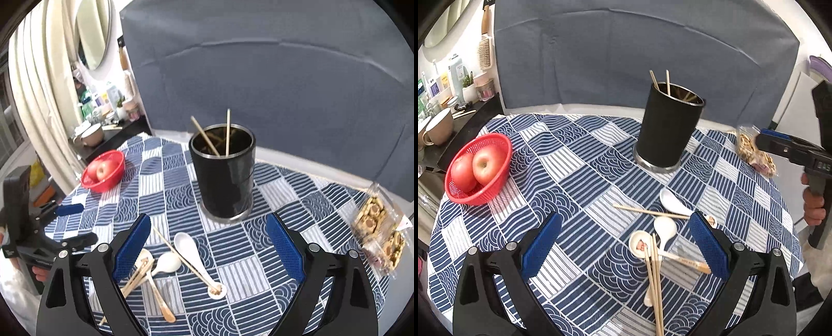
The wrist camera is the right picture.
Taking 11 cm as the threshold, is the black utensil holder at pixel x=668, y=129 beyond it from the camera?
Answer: Yep
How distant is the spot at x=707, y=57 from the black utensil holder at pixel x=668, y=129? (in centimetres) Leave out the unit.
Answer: 34.4
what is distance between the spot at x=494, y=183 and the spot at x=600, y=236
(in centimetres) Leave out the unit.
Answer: 19.7
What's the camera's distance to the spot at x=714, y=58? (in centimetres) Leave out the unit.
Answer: 35.3
